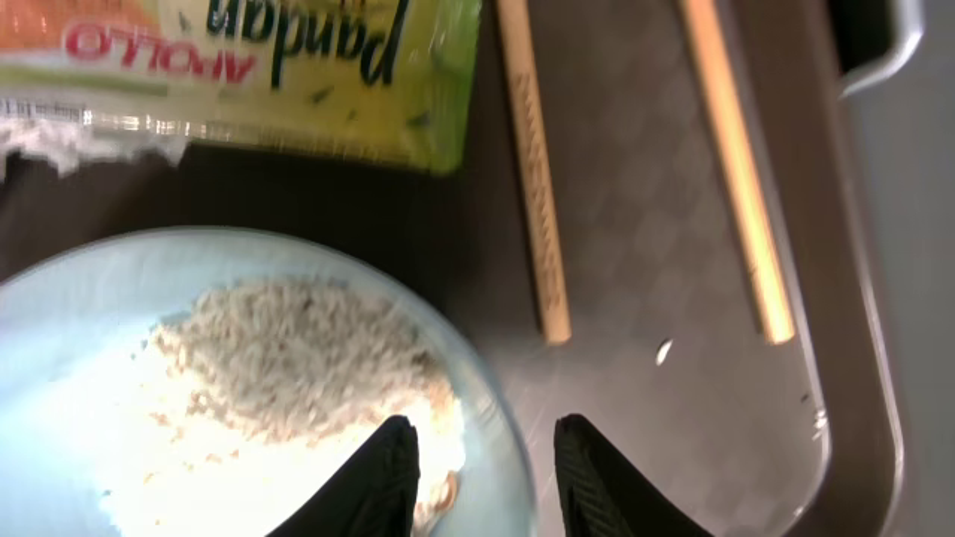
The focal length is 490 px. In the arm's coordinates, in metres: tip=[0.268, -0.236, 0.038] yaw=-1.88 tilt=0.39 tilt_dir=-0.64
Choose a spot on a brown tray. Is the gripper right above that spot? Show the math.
Brown tray: pixel (642, 224)
Spot straight below the gripper: (462, 390)
Gap right in the image ≈ 0.052 m
Gap up in the image ≈ 0.043 m
Image right, in the arm's axes = (cos(yaw), sin(yaw)) = (cos(-1.88), sin(-1.88)) = (-0.304, -0.953)
Image up, in the arm's axes = (-sin(yaw), cos(yaw)) = (0.953, -0.304)
Move = gap right × image right + gap up × image up = 0.052 × (-0.304, -0.953) + 0.043 × (0.953, -0.304) = (0.025, -0.063) m
New position = tip + move = (0.268, -0.236) + (0.025, -0.063) = (0.293, -0.299) m
Length of the move = √(0.025² + (-0.063)²) = 0.068 m
Lined up (within 0.02 m)? 0.068 ≥ 0.02, so no
